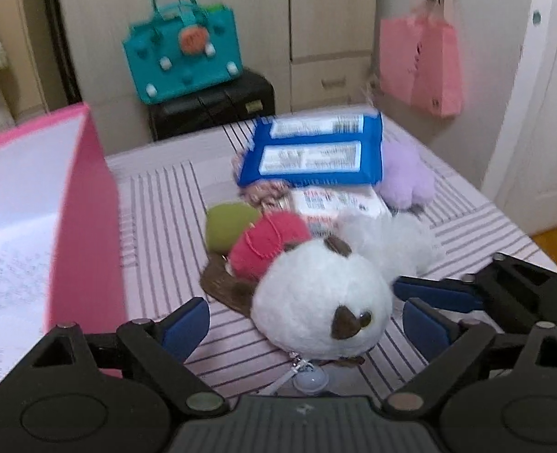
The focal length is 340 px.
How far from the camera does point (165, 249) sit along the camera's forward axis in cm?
28.8

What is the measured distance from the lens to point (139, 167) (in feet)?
1.264

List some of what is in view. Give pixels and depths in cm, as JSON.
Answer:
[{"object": "white plush toy", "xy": [322, 302], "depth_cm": 16.7}, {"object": "striped table", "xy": [161, 210], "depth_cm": 32.7}, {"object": "open pink box", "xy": [83, 233], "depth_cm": 19.0}, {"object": "red plush", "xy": [272, 242], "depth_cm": 24.1}]

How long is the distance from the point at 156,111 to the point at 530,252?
86.7cm

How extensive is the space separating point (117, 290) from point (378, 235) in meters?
0.198

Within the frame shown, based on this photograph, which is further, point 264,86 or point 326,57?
point 326,57

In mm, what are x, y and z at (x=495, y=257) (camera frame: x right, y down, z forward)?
(133, 20, 181)

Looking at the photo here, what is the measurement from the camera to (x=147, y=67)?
0.763 metres

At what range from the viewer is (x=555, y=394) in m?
0.046

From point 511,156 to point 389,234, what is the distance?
824 millimetres

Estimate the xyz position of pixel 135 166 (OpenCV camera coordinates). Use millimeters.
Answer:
(-173, -71, 385)

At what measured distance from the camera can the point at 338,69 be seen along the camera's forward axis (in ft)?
3.851

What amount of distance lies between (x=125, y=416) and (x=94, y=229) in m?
0.197

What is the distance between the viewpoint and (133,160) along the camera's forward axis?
396mm

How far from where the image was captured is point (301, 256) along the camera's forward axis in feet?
0.612

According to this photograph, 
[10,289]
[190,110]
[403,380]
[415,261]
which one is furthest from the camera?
[190,110]

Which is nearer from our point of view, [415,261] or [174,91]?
[415,261]

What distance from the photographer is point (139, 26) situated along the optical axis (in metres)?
0.760
